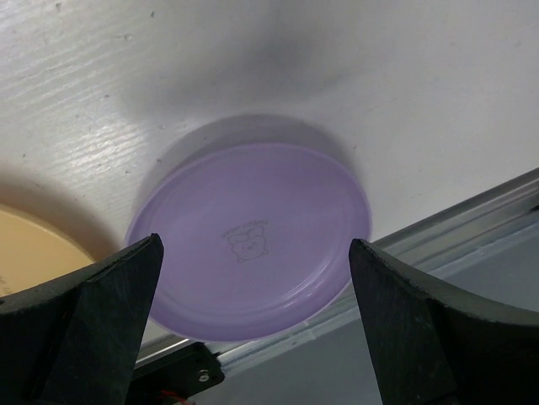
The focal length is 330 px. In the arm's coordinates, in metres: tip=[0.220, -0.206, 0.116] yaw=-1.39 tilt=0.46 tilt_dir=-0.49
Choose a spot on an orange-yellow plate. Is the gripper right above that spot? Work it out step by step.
Orange-yellow plate: at (34, 245)
Going straight down, the gripper lands at: (218, 158)
Error right in the image: about -0.134 m
Error up in the image: about -0.050 m
Image right, in the arm's axes = (cos(yaw), sin(yaw)) = (cos(-1.39), sin(-1.39)) = (0.180, -0.984)
Image up, in the arm's axes = (-sin(yaw), cos(yaw)) = (0.984, 0.180)
Move = error right * image right + error up * image up = -0.134 * (0.180, -0.984) + (-0.050) * (0.984, 0.180) = (-0.073, 0.123) m
Goal = tip + move = (0.220, -0.206) + (-0.073, 0.123) = (0.147, -0.083) m
Length of the move = sqrt((-0.073)^2 + 0.123^2) = 0.143 m
Lined up (within 0.02 m)? 0.143 >= 0.02, so no
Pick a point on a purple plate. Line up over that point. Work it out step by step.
Purple plate: at (253, 228)
Going straight down, the gripper lands at: (218, 158)
Error right in the image: about 0.024 m
Error up in the image: about -0.066 m
Image right, in the arm's axes = (cos(yaw), sin(yaw)) = (cos(-1.39), sin(-1.39)) = (0.180, -0.984)
Image up, in the arm's axes = (-sin(yaw), cos(yaw)) = (0.984, 0.180)
Move = error right * image right + error up * image up = 0.024 * (0.180, -0.984) + (-0.066) * (0.984, 0.180) = (-0.061, -0.035) m
Goal = tip + move = (0.220, -0.206) + (-0.061, -0.035) = (0.159, -0.241) m
Length of the move = sqrt((-0.061)^2 + (-0.035)^2) = 0.070 m
Lined up to begin with (within 0.02 m)? 0.070 >= 0.02, so no
